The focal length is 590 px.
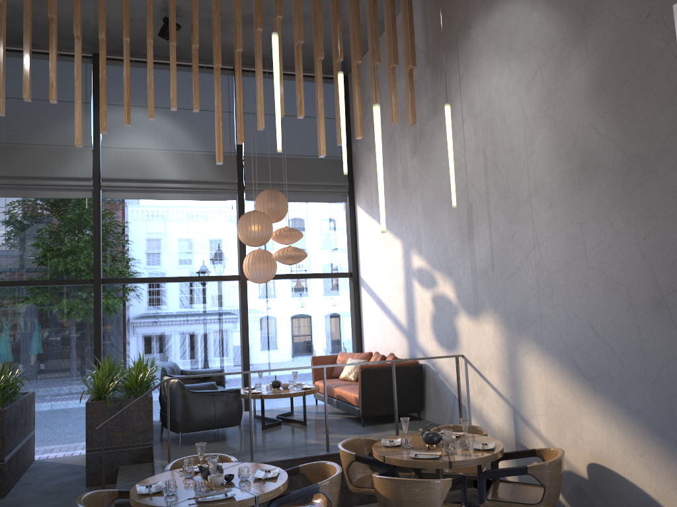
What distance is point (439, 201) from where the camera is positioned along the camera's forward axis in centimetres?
692

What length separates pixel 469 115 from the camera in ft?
20.6

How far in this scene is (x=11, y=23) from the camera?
7.67 meters

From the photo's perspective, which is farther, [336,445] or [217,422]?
[217,422]

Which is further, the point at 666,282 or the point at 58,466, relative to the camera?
the point at 58,466

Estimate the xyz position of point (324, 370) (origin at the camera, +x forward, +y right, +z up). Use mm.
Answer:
(5936, -137, -1188)

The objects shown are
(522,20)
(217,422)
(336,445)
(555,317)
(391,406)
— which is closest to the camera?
(555,317)

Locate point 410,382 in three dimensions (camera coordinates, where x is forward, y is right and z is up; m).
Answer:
(7.21, 0.89, -1.59)

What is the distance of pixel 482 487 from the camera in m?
4.46

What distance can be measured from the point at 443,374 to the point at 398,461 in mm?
2440

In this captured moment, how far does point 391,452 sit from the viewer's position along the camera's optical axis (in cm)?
480

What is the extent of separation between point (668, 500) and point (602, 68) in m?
3.12

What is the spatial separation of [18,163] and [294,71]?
436cm

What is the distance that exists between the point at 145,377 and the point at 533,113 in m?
5.13

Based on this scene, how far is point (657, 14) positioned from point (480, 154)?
2.29m

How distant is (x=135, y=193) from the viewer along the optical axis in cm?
860

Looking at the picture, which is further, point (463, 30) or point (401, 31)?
point (401, 31)

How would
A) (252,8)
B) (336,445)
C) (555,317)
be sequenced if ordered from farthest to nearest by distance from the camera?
(252,8) > (336,445) > (555,317)

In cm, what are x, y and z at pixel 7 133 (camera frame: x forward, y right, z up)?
(814, -459, 167)

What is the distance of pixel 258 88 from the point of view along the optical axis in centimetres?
644

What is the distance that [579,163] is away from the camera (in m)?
4.70

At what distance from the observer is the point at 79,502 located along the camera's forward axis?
12.6 feet

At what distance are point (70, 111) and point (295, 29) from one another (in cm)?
385
